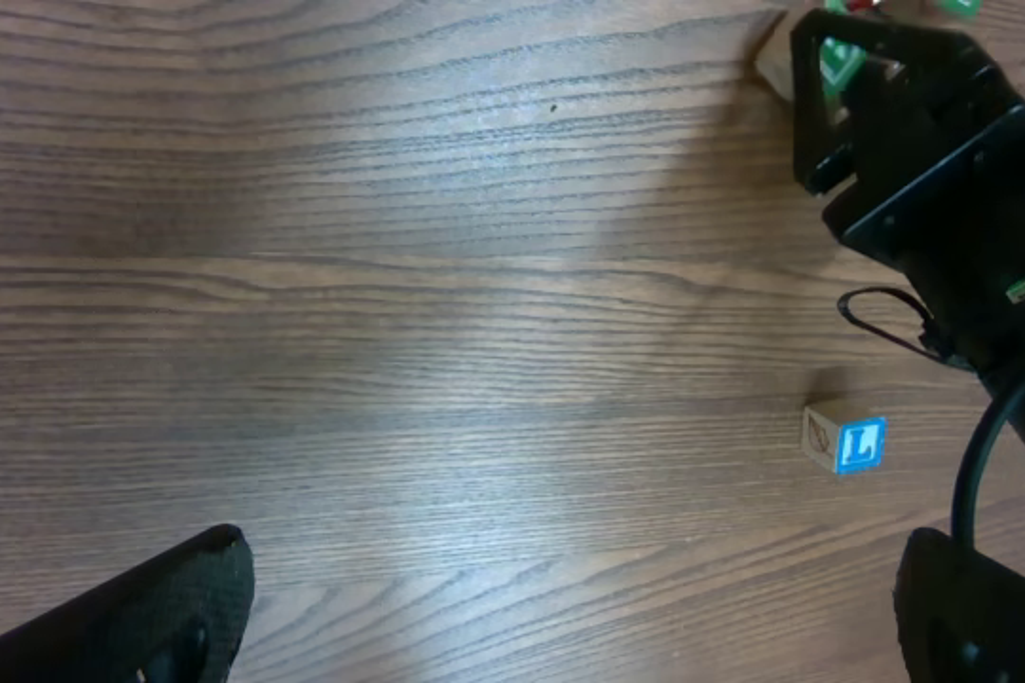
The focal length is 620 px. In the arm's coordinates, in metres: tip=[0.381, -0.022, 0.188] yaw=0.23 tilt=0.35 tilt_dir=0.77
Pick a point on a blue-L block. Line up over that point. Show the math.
Blue-L block: at (862, 435)
Where the gripper would land: (432, 302)
Gap right in the image ≈ 0.222 m
Gap up in the image ≈ -0.079 m
Image right, in the arm's axes = (cos(yaw), sin(yaw)) = (cos(0.23), sin(0.23)) = (0.974, 0.228)
Image up, in the arm's axes = (-sin(yaw), cos(yaw)) = (-0.228, 0.974)
Move = gap right × image right + gap up × image up = 0.222 × (0.974, 0.228) + (-0.079) × (-0.228, 0.974) = (0.234, -0.026) m
New position = tip + move = (0.381, -0.022) + (0.234, -0.026) = (0.615, -0.048) m
Length of the move = √(0.234² + (-0.026)²) = 0.235 m
Lined up already (within 0.02 m)? 0.235 ≥ 0.02, so no
